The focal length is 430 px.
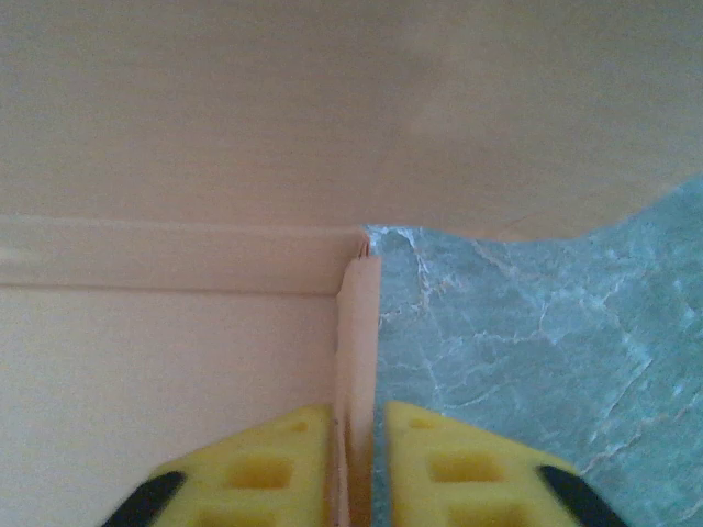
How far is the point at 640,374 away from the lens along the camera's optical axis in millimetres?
140

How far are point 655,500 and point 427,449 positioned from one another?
0.107 metres

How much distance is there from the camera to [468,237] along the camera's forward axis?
0.144 m

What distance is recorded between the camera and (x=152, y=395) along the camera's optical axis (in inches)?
4.53

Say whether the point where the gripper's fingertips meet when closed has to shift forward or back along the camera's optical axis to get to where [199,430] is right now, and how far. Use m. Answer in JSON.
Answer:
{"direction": "forward", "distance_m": 0.021}

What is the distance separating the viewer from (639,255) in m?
0.152

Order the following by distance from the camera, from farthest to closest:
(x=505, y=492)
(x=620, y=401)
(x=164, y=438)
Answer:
(x=620, y=401) > (x=164, y=438) > (x=505, y=492)

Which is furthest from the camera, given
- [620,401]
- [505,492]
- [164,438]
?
[620,401]

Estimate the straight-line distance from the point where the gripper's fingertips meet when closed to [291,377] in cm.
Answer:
3.3

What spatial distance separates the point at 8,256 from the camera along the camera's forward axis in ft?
0.365

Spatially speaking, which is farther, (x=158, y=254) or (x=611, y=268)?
(x=611, y=268)

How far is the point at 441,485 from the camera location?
0.060m

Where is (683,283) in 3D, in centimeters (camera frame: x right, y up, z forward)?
(11.7, -0.9, 15.2)

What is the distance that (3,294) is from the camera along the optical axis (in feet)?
0.385

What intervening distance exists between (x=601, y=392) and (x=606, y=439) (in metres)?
0.014

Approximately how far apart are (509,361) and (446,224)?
48 millimetres

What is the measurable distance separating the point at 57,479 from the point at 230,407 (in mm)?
45

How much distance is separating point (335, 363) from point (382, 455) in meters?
0.029

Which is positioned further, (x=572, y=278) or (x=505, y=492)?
(x=572, y=278)

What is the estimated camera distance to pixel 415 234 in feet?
0.464

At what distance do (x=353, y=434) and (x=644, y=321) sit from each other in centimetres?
11.5

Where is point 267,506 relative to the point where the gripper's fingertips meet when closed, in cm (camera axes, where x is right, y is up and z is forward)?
(-1.2, 0.2, -3.6)

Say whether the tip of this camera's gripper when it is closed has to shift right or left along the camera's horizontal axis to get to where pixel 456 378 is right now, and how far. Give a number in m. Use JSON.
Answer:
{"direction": "right", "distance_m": 0.030}

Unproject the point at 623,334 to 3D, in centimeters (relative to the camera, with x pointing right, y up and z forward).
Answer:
(9.0, -2.5, 14.3)

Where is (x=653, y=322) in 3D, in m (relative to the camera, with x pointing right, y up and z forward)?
(0.102, -0.021, 0.146)

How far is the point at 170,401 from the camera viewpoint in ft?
0.378

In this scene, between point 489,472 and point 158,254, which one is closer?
point 489,472
